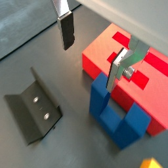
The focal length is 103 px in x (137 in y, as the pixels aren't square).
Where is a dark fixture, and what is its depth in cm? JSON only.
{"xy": [34, 108], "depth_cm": 26.7}
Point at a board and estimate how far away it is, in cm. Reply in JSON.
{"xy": [99, 56], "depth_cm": 27.8}
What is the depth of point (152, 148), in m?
0.23
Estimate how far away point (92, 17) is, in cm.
45.1
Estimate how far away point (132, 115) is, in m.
0.16
